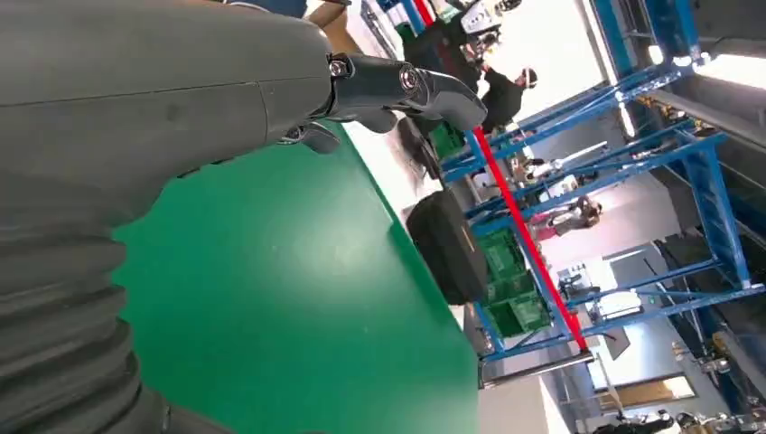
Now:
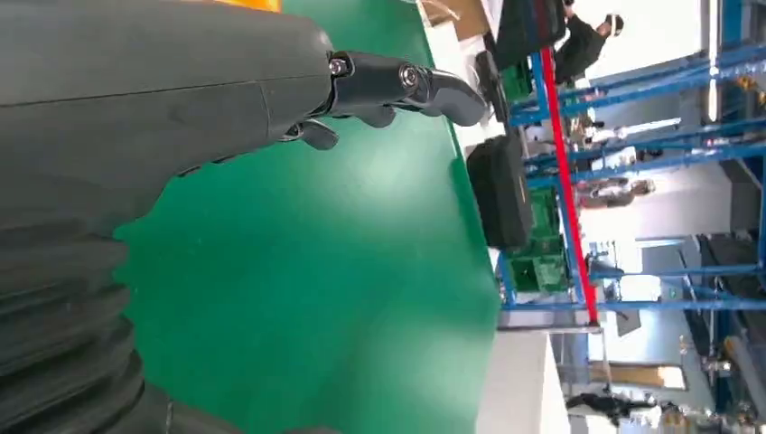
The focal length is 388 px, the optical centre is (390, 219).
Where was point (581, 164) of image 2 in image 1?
[530, 199]
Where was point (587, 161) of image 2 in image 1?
[534, 195]
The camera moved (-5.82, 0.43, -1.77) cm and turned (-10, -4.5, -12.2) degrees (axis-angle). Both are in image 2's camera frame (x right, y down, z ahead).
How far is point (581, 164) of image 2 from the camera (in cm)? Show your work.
In image 1: (530, 199)
Lens distortion: small
Without the rotation = (530, 199) rotated by (10, 4.5, 12.2) degrees = (577, 164)
Parallax in x = 577 − 581 = -4 px, too small to triangulate
Depth by eye ≈ 278.1 cm
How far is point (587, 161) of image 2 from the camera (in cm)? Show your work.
In image 1: (534, 195)
Lens distortion: small
Without the rotation = (534, 195) rotated by (10, 4.5, 12.2) degrees = (582, 161)
Parallax in x = 582 − 587 = -5 px, too small to triangulate
Depth by eye ≈ 277.5 cm
